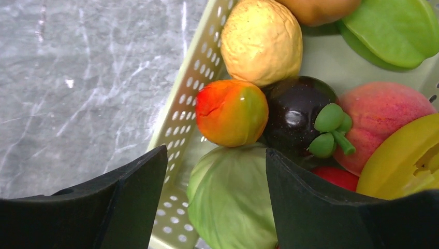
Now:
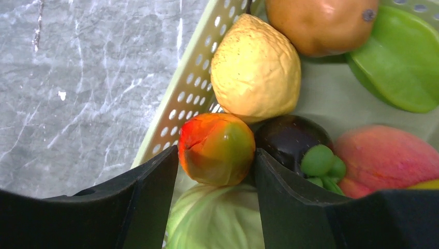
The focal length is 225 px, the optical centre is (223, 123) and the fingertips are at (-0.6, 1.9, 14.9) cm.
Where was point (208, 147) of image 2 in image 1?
[226, 111]
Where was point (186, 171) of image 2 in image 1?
[206, 136]
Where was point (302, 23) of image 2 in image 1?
out of view
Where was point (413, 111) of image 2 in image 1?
[403, 66]
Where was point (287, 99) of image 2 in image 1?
[292, 62]
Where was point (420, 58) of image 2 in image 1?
[404, 17]
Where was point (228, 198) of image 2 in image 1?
[244, 154]
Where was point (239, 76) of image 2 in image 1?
[249, 40]
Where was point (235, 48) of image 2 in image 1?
[245, 17]
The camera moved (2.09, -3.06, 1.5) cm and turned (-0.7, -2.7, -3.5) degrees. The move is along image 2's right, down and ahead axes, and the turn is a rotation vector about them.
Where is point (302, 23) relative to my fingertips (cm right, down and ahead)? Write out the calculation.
Match in image 1: out of view, so can't triangulate
Estimated depth ≈ 15.0 cm
Right of the camera = (x - centre x) * depth / focal length = (302 - 223) * 15.0 / 225 = 5.3 cm
Down from the camera = (y - centre y) * depth / focal length = (23 - 123) * 15.0 / 225 = -6.7 cm
From the fingertips = (right, down, depth) - fingertips = (5.3, -6.7, 15.0) - (-0.6, 1.9, 14.9) = (5.9, -8.6, 0.1) cm
Would the fingertips close on that exact spot? no
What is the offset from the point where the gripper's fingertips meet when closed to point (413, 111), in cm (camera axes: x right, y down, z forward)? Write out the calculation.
Match in image 1: (403, 66)
Lens distortion: small
With the camera's turn undone = (403, 66) rotated by (0.7, 2.7, 3.5) degrees = (425, 73)
Parallax in y = 73 - 111 = -38 px
Pixels from centre = 73 - 123 = -50 px
Depth = (focal length * move down - pixels from centre * move ahead) / parallax = (225 * (-3.06) - (-50) * 1.5) / (-38) = (-688.5 - (-75)) / (-38) = -613.5 / (-38) = 16.1 cm
Right of the camera ≈ 13.8 cm
Down from the camera ≈ -0.9 cm
From the fingertips = (right, down, depth) - fingertips = (13.8, -0.9, 16.1) - (-0.6, 1.9, 14.9) = (14.4, -2.8, 1.2) cm
Would the fingertips close on that exact spot? no
